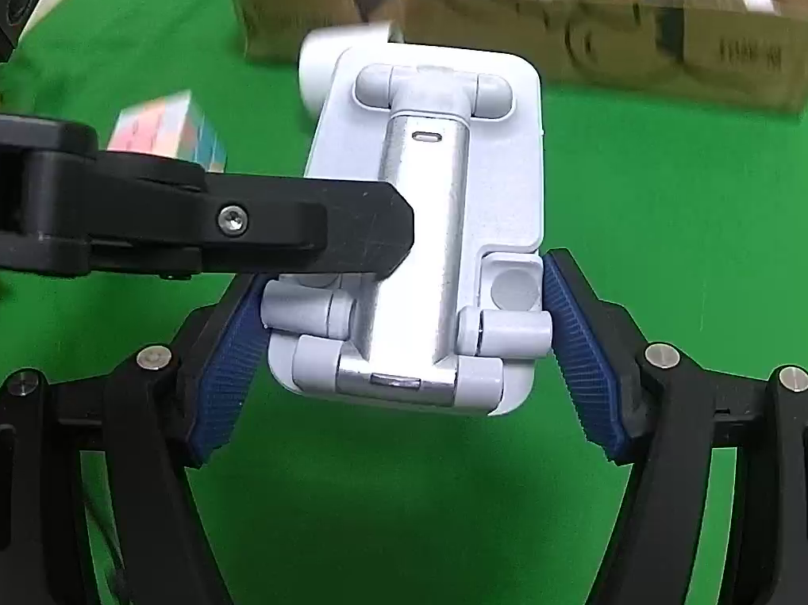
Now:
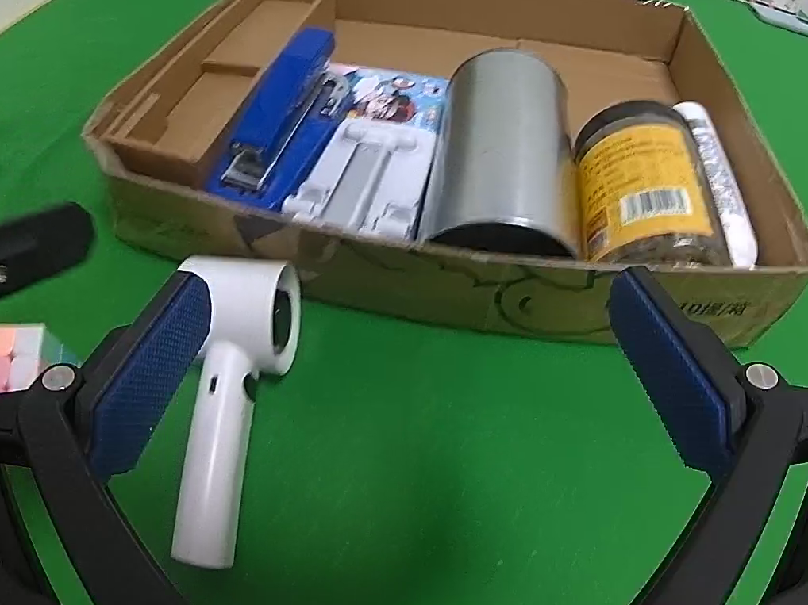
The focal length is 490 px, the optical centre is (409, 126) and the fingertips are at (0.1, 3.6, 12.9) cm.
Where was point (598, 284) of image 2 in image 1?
[645, 21]
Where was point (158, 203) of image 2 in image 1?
[290, 0]
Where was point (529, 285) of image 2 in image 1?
[590, 25]
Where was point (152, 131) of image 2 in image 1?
out of view
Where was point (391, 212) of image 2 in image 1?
out of view
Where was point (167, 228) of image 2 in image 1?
[295, 27]
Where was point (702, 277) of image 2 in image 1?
[729, 15]
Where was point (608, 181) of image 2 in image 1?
out of view
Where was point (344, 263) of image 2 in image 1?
[442, 19]
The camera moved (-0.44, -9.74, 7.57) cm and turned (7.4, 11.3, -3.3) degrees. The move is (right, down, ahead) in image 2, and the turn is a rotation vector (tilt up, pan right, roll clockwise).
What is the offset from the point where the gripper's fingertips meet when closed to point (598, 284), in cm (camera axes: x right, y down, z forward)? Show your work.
In image 1: (645, 21)
Lens distortion: too large to triangulate
Estimated depth: about 21.5 cm
Right of the camera: about 9.1 cm
Down from the camera: about 7.6 cm
Offset = (right, down, depth) - fingertips = (9.1, 7.6, 21.5) - (0.1, 3.6, 12.9) = (9.0, 4.0, 8.6) cm
Would the fingertips close on that exact spot? no
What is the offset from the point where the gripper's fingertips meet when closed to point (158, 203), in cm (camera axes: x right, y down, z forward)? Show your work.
In image 1: (290, 0)
Lens distortion: too large to triangulate
Estimated depth: about 25.1 cm
Right of the camera: about -14.4 cm
Down from the camera: about 4.4 cm
Offset = (right, down, depth) - fingertips = (-14.4, 4.4, 25.1) - (0.1, 3.6, 12.9) = (-14.5, 0.8, 12.2) cm
Would the fingertips close on that exact spot? no
